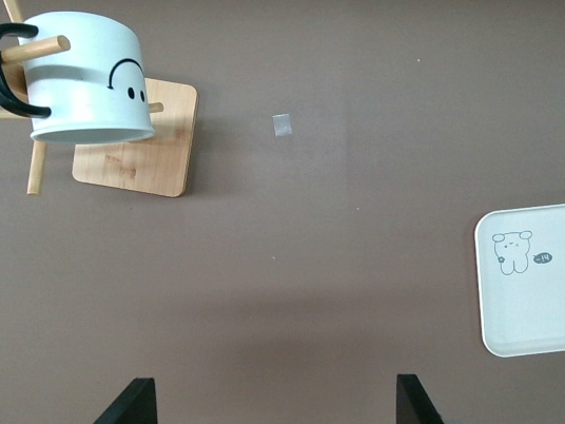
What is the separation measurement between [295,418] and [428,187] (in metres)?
0.40

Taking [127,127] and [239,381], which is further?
[239,381]

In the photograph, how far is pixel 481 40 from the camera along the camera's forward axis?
22.83 inches

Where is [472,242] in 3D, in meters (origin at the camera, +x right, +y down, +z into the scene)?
(0.281, 0.044, 0.585)

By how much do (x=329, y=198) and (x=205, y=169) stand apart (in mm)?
185

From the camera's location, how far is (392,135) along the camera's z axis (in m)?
0.59

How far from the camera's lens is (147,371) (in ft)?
2.00

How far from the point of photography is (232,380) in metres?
0.60

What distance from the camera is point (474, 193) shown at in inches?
22.99

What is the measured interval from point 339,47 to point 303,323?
402 millimetres

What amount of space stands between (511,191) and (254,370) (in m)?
0.46

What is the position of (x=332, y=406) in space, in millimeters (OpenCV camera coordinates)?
(76, 294, 599)

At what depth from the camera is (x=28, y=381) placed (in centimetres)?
61.9

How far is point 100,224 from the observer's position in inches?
24.02

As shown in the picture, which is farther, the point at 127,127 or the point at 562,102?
the point at 562,102

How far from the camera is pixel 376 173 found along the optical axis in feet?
1.94

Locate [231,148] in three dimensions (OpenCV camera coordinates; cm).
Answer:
(-7.3, -9.1, 59.9)

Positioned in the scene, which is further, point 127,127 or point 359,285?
point 359,285

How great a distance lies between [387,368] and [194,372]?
0.950 ft

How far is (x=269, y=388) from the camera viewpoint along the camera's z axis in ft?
1.98

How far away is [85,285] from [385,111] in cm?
50.7
